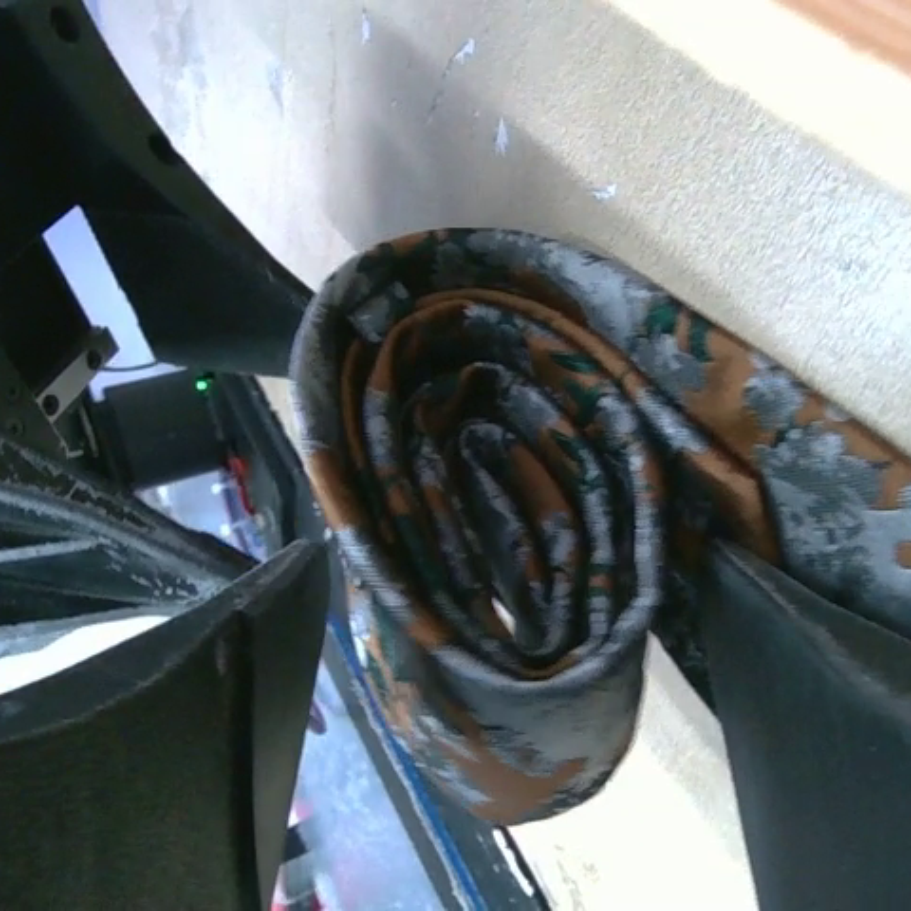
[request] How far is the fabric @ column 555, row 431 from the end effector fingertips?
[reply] Something like 2.3 centimeters.
